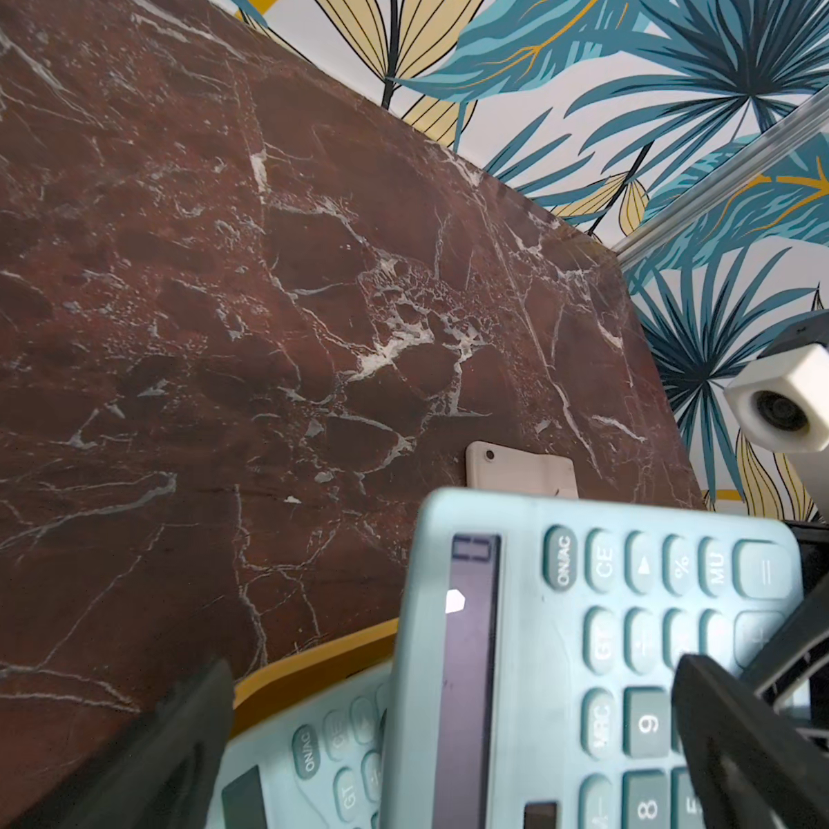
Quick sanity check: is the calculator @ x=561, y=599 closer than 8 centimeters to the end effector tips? Yes.
